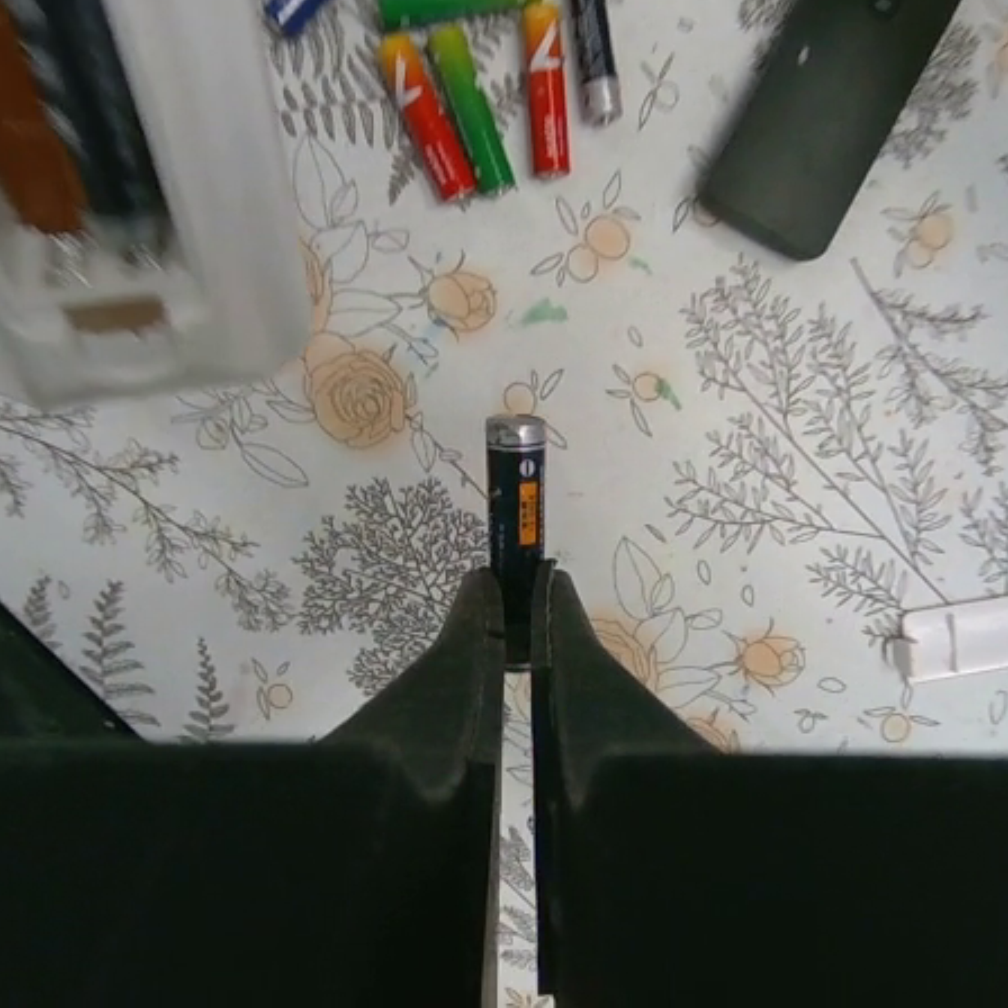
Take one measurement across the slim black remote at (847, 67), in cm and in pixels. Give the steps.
True span ≈ 3.8 cm
Opposite edges: (780, 31), (906, 100)
Span in the image = √((906 - 780)² + (100 - 31)²) = 144 px
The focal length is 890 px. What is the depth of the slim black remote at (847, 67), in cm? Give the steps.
Distance from the camera = focal length · true span / span in the image = 890 · 3.8 / 144 = 23.5 cm
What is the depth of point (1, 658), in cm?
25.4
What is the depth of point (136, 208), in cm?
10.6
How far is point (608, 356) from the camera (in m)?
0.250
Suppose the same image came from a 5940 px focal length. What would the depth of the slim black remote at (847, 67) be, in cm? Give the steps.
Distance from the camera = focal length · true span / span in the image = 5940 · 3.8 / 144 = 156.8 cm
